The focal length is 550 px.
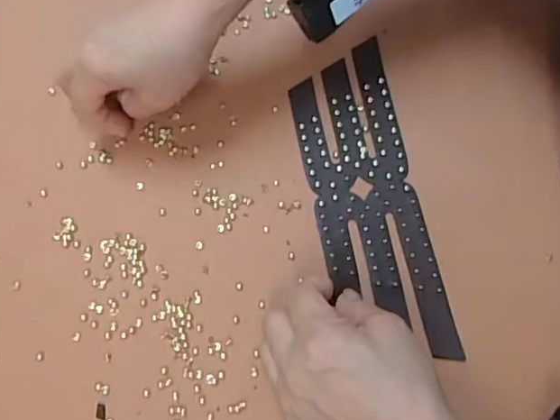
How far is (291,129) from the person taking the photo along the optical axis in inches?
14.98

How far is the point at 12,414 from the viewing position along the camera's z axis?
13.00 inches

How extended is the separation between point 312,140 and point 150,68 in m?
0.120

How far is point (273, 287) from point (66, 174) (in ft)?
0.532

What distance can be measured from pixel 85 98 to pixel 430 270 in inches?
9.46

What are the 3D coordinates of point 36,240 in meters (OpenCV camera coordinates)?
(-0.161, 0.020, 0.362)

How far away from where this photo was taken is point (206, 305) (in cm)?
34.7

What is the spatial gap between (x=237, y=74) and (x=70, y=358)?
22.2 centimetres

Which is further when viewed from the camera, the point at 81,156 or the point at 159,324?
the point at 81,156

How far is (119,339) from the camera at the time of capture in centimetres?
34.2

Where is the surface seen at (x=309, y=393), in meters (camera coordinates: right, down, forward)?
(0.015, 0.091, 0.275)

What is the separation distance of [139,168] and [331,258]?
0.145m

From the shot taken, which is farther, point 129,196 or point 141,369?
point 129,196

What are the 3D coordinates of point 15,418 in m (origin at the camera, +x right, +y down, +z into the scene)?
(-0.158, 0.125, 0.329)

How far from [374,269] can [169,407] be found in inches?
5.95

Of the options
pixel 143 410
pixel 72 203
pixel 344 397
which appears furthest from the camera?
pixel 72 203

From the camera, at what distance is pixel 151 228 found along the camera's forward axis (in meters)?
0.363

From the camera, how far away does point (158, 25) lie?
0.308 m

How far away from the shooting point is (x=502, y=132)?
368 millimetres

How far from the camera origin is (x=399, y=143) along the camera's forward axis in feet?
1.229

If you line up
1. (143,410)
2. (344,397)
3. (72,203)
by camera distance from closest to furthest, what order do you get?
(344,397) → (143,410) → (72,203)

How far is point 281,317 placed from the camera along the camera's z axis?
309mm
